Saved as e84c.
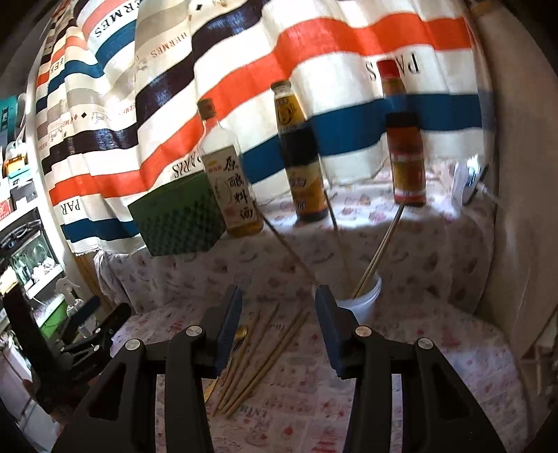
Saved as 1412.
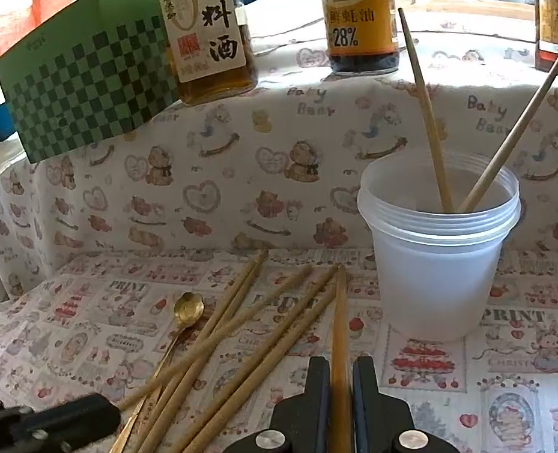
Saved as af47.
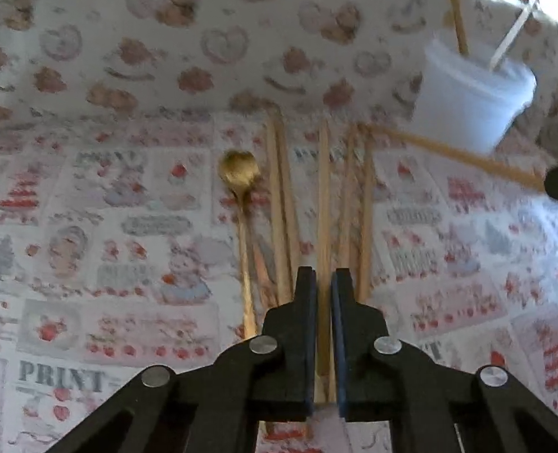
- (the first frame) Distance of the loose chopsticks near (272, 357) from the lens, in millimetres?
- Its depth is about 300 mm.
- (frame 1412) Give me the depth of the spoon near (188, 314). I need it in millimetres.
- That's 280 mm.
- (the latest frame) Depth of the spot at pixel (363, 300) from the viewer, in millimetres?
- 187 mm.
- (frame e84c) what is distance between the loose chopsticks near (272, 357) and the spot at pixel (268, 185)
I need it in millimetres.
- The distance is about 301 mm.
